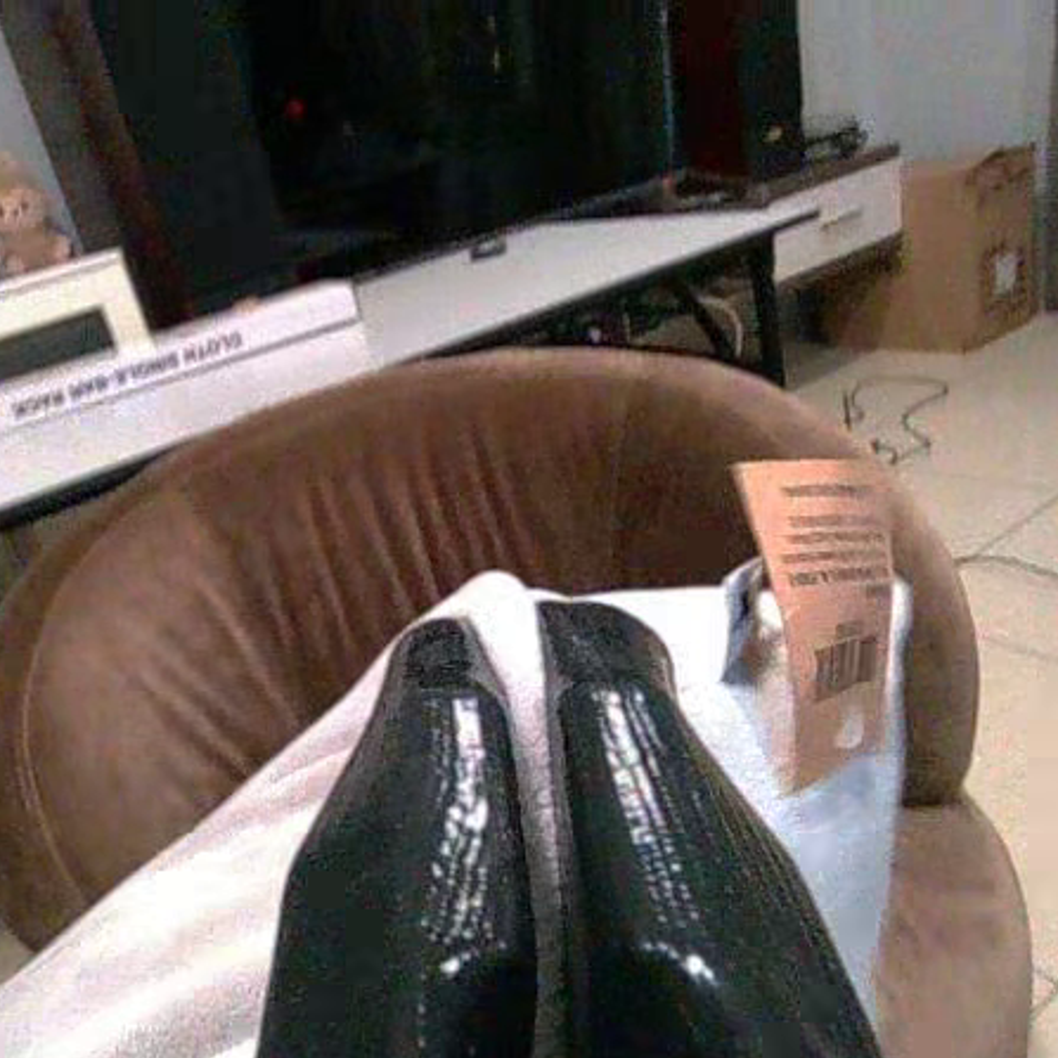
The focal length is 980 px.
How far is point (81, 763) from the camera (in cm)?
81.0
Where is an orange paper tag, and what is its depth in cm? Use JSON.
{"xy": [817, 514], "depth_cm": 11.7}
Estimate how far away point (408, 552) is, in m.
0.96
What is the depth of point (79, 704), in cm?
82.9
